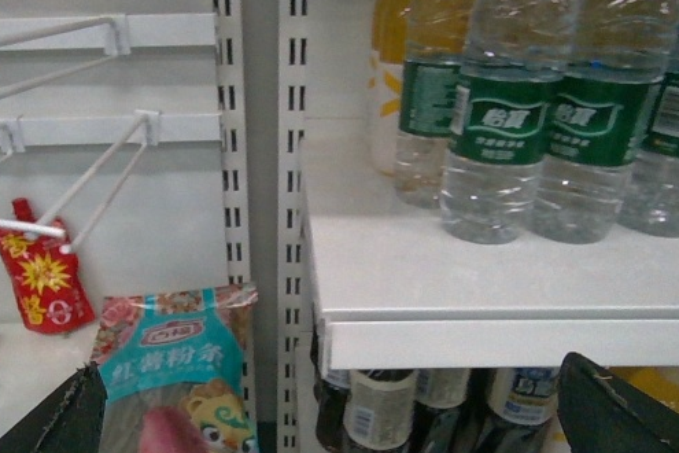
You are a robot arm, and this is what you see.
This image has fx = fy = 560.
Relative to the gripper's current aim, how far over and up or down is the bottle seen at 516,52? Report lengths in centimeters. right by 14.1, up by 1.2
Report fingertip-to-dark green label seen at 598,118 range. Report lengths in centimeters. 34.5
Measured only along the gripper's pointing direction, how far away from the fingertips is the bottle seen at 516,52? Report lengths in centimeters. 28.4
